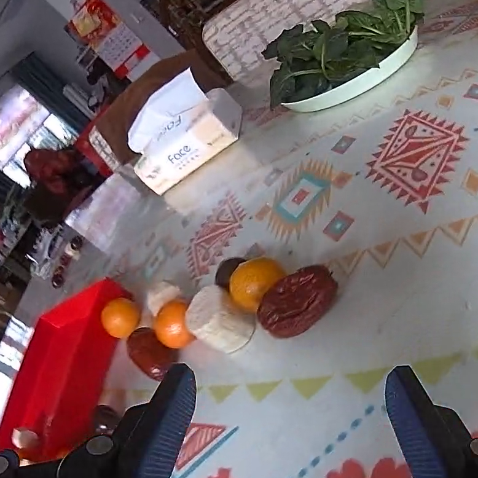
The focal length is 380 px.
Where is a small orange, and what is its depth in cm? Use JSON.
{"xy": [255, 276], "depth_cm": 20.8}
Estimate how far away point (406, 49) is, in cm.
29.5
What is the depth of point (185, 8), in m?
2.888
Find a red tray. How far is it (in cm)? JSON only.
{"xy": [67, 335], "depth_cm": 43.7}
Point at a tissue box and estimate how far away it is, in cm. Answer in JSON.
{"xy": [207, 129], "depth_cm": 41.5}
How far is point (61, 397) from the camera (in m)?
0.268
